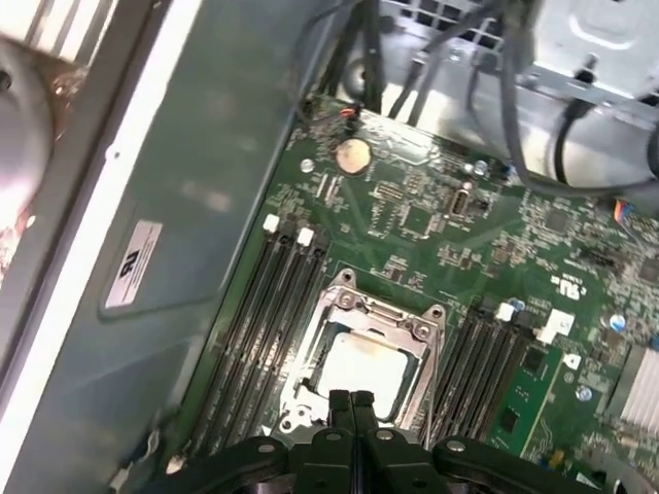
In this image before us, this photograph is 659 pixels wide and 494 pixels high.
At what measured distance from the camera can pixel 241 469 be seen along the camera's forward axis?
3.82 inches

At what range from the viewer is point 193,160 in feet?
0.471

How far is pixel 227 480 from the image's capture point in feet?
0.308

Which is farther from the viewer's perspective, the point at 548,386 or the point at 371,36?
the point at 371,36

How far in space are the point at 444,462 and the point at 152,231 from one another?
11.3 cm

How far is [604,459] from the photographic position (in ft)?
0.635

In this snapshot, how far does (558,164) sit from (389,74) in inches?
4.55

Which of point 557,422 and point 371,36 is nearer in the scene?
point 557,422

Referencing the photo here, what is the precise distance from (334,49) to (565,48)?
0.143 metres

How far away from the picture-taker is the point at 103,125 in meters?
0.095

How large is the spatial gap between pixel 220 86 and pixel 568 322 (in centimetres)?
21.8

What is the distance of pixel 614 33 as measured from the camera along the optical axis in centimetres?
15.4

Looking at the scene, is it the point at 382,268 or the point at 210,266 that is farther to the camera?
the point at 382,268

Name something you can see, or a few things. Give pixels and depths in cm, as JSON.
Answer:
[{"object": "pale tan-silver square chip", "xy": [362, 362], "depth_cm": 22.8}, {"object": "thin grey-metal frame plate", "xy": [383, 312], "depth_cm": 23.1}]

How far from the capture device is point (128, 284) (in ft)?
0.446

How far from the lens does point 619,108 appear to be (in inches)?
9.63

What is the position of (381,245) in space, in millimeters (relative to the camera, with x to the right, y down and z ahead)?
(32, -4, 238)

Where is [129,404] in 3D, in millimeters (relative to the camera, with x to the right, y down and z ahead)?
(-88, 68, 180)
